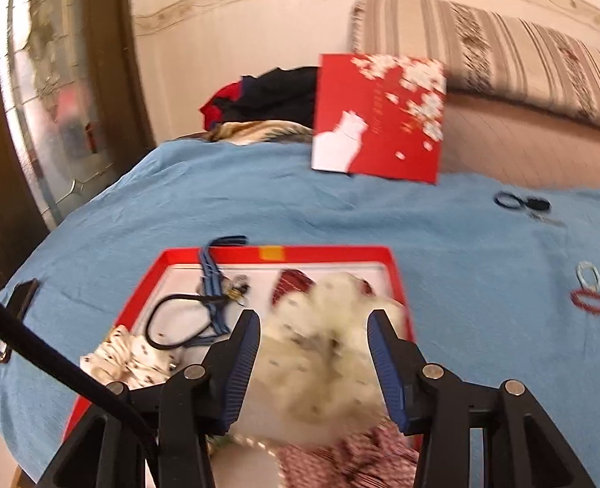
**Question:** Locate a fluffy white scrunchie with one point.
**Answer:** column 317, row 350

**Question:** Distance of the spot at pixel column 299, row 309 from the lens? [centimeters]
**Answer:** 19.2

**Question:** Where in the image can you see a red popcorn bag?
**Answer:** not found

**Question:** Find the red box lid. Give the pixel, then the depth in centimeters.
**Answer:** column 379, row 112, 44.8 cm

**Question:** Find the blue cloth. Give the pixel, then the depth in centimeters.
**Answer:** column 479, row 350, 19.8 cm

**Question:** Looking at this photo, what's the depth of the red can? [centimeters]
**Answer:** red can not visible

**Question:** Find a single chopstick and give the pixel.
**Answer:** not in this picture

**Question:** Point to a spotted cream scrunchie.
**Answer:** column 127, row 357

